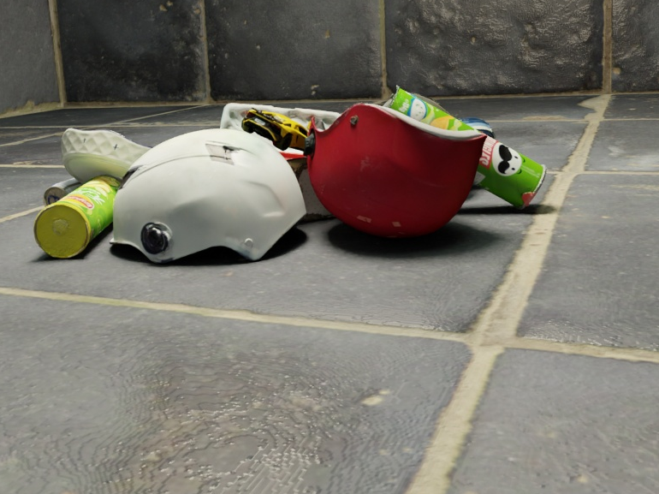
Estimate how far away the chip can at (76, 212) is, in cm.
107.9
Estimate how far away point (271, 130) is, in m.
1.048
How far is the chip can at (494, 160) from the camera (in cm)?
109.1
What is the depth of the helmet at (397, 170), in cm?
98.9
